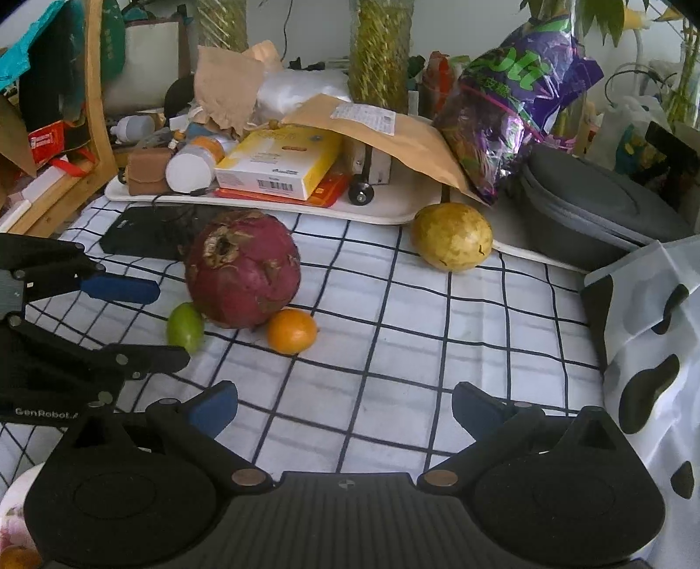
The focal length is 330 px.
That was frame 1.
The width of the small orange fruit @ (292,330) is 3 cm.
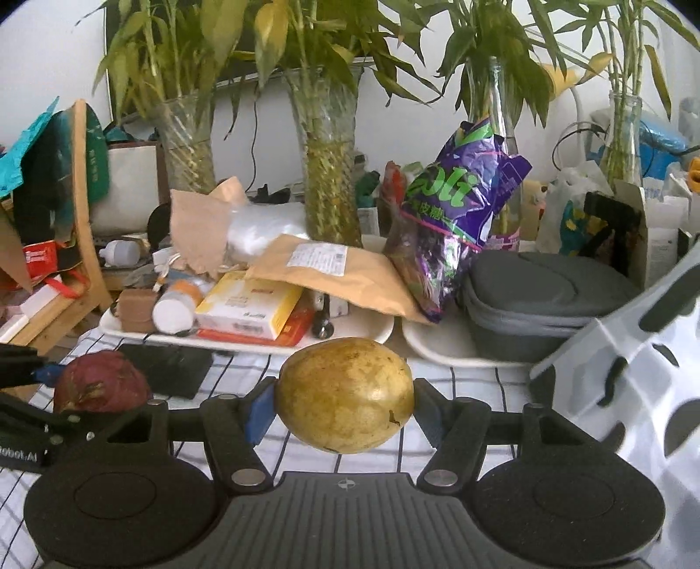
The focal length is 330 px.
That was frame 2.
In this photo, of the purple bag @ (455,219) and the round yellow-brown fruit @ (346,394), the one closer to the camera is the round yellow-brown fruit.
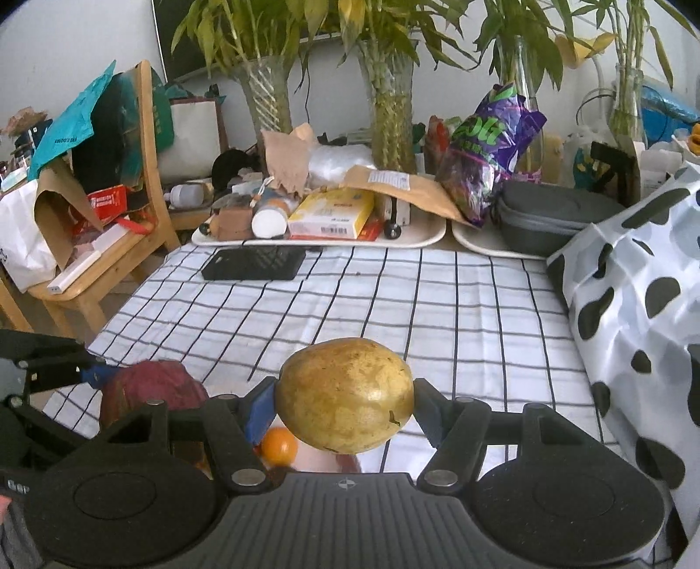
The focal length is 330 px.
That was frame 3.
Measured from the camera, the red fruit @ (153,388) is 15 cm away.
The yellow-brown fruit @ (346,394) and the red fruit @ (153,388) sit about 11 cm from each other.
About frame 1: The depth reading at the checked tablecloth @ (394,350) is 21 cm.
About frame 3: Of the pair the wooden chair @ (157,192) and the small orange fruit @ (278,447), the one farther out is the wooden chair.
